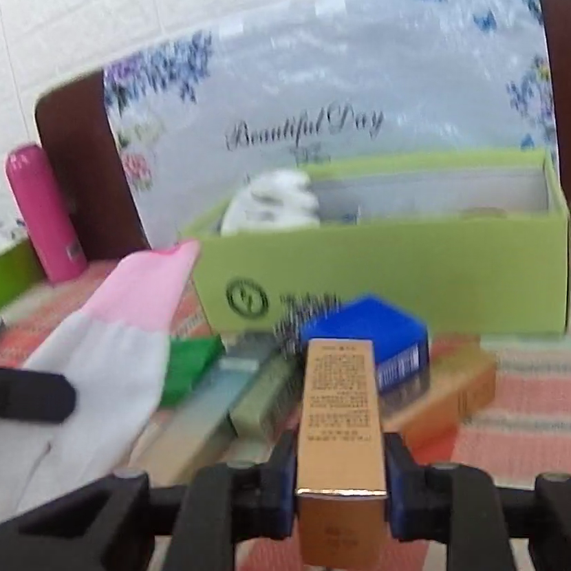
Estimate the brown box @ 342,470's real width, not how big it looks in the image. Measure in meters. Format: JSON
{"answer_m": 0.019}
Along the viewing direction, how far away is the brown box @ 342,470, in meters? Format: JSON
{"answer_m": 0.110}
